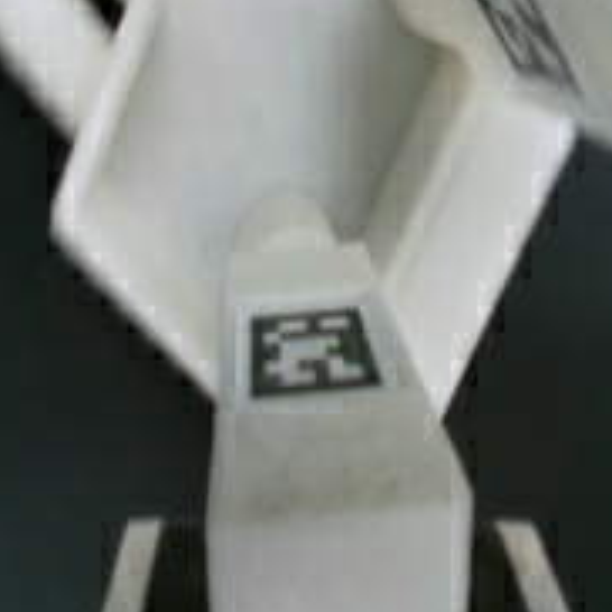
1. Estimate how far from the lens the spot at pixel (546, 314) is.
164 mm
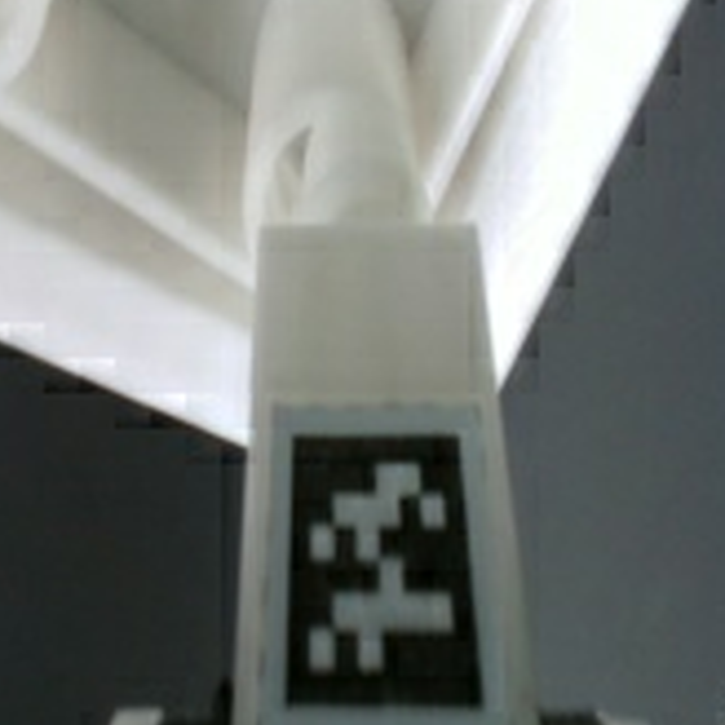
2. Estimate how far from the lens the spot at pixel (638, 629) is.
248 mm
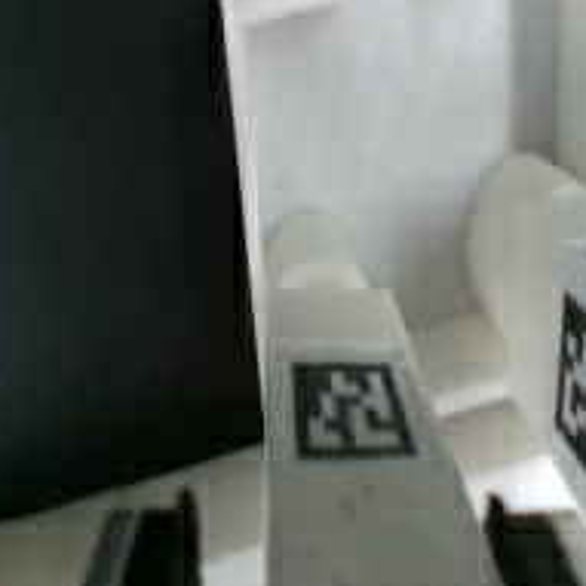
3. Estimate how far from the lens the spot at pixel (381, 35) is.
143 mm
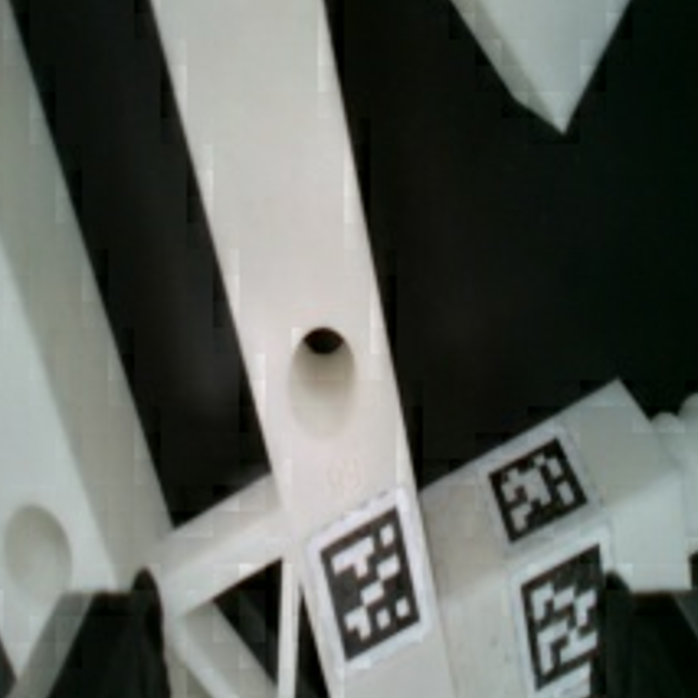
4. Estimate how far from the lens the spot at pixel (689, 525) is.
132 mm
